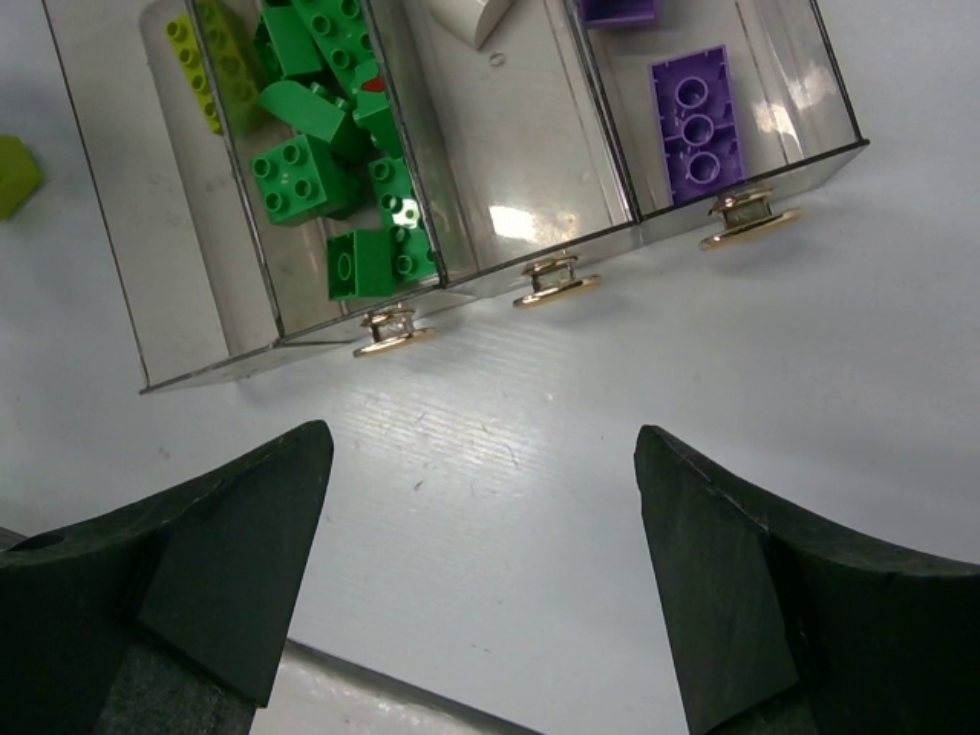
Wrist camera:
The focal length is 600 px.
1. To measure how far the dark green lego at (303,184) is from the gripper, holding the tape's zero end at the dark green lego at (303,184), which way would the tape run as seen from the camera, left or right?
right
2. Which side of the purple brick at (692,88) needs a block so the dark green lego at (303,184) can't slide sideways into it, right or left, from the camera's view?
left
3. If a robot asked for the rightmost of the purple brick at (692,88) and the yellow-green lego at (22,176) picked the purple brick at (692,88), did it make a mistake?
no
4. To slide the yellow-green lego at (22,176) away from the centre of the photo, which side of it should you push on, right or left?
right
